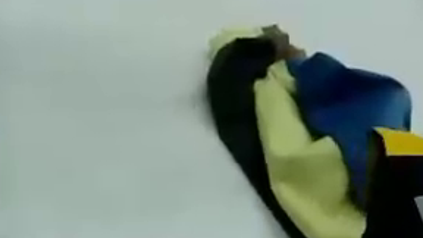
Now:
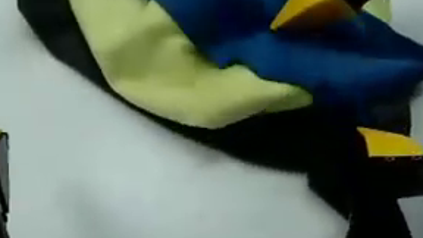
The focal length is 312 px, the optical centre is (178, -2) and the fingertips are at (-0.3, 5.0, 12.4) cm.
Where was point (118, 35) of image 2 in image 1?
[296, 149]
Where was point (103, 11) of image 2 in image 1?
[287, 124]
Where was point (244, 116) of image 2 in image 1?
out of view
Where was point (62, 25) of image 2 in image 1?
[235, 118]
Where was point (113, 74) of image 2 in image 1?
[278, 176]
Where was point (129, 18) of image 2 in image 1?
[305, 140]
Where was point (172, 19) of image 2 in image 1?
[342, 158]
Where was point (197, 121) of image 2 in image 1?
out of view
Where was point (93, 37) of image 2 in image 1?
[272, 140]
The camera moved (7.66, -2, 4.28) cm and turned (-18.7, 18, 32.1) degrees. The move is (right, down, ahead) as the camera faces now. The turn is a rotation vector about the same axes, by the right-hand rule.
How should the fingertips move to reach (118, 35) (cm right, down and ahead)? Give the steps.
In image 1: (296, 149)
Lens distortion: too large to triangulate
Depth by eye ≈ 17.6 cm
Right of the camera = (x - centre x) · depth / focal length = (118 - 178) · 17.6 / 312 = -3.4 cm
Down from the camera = (y - centre y) · depth / focal length = (35 - (-2)) · 17.6 / 312 = 2.1 cm
From the fingertips = (right, down, depth) - fingertips = (-3.4, 2.1, 17.6) - (-0.3, 5.0, 12.4) = (-3.1, -2.9, 5.2) cm
Would closing now pinch that exact spot? no
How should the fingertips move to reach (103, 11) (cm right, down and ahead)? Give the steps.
In image 1: (287, 124)
Lens distortion: too large to triangulate
Depth by eye ≈ 19.9 cm
Right of the camera = (x - centre x) · depth / focal length = (103 - 178) · 19.9 / 312 = -4.8 cm
Down from the camera = (y - centre y) · depth / focal length = (11 - (-2)) · 19.9 / 312 = 0.8 cm
From the fingertips = (right, down, depth) - fingertips = (-4.8, 0.8, 19.9) - (-0.3, 5.0, 12.4) = (-4.5, -4.2, 7.5) cm
Would closing now pinch that exact spot? no
